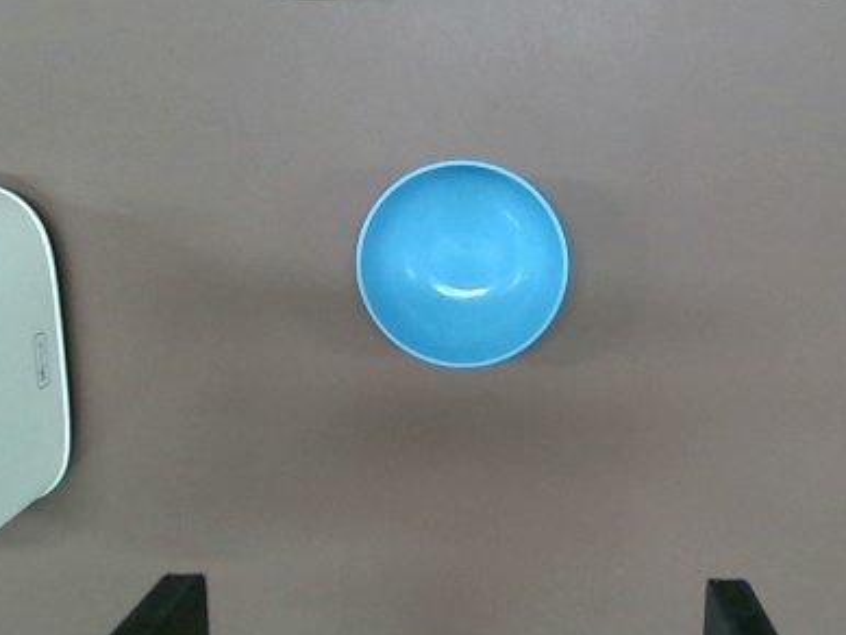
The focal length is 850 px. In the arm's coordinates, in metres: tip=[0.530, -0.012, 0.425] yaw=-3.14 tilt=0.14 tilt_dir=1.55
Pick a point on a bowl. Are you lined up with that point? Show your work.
Bowl: pixel (459, 246)
Going straight down, the gripper lands at: (500, 231)
Gap right in the picture ≈ -0.027 m
Gap up in the picture ≈ -0.011 m
Picture right, in the arm's axes = (cos(yaw), sin(yaw)) = (cos(-3.14), sin(-3.14)) = (-1.000, -0.002)
Picture up, in the arm's axes = (-sin(yaw), cos(yaw)) = (0.002, -1.000)
Move = gap right × picture right + gap up × picture up = -0.027 × (-1.000, -0.002) + (-0.011) × (0.002, -1.000) = (0.027, 0.011) m
Goal = tip + move = (0.530, -0.012) + (0.027, 0.011) = (0.557, -0.001) m
Length of the move = √(0.027² + 0.011²) = 0.029 m
Lined up (within 0.02 m)? 0.029 ≥ 0.02, so no
